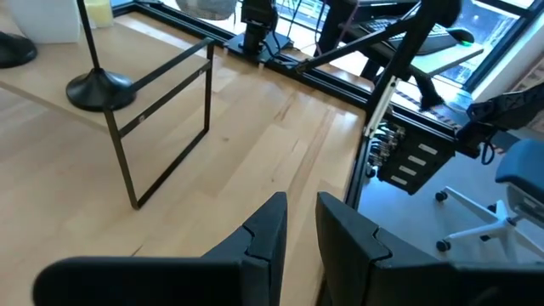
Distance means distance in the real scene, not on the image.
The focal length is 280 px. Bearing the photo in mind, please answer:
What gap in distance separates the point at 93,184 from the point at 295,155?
337 millimetres

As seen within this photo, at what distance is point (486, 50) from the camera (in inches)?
115.21

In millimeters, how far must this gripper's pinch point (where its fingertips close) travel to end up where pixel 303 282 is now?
306

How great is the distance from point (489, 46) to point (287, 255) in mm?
3634

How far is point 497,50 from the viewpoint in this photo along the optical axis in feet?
9.236

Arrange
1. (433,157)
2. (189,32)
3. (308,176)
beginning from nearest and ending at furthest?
1. (308,176)
2. (433,157)
3. (189,32)

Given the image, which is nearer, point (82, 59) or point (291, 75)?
point (82, 59)

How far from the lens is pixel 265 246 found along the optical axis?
0.063 metres

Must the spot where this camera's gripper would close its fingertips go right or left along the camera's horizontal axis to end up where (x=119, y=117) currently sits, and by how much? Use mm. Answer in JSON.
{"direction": "left", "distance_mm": 177}

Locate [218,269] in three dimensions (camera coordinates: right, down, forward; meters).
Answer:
(-0.007, 0.014, 0.035)

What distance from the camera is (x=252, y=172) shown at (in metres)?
0.483

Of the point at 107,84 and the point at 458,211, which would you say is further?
the point at 458,211

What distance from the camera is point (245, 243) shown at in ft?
0.211

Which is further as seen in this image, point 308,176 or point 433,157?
point 433,157

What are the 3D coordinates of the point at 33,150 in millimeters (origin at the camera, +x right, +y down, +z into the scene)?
(-361, -9, 408)

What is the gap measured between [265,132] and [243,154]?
0.082m

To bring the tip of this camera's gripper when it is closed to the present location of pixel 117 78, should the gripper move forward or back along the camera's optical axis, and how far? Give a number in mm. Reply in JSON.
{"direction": "forward", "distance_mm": 202}

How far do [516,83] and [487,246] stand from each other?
213.1 cm

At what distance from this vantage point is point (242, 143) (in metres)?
0.526

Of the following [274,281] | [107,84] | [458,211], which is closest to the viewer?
[274,281]

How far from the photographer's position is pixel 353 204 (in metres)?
0.488

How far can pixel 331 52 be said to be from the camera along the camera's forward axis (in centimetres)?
65.7

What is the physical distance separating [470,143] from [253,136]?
53.7cm

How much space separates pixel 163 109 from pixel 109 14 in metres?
0.181

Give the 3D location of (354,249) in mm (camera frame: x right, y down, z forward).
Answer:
(19, 23, 67)

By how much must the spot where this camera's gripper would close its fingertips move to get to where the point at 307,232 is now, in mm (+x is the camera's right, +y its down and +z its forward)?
(41, 100, 318)

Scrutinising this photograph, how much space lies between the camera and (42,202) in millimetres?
358
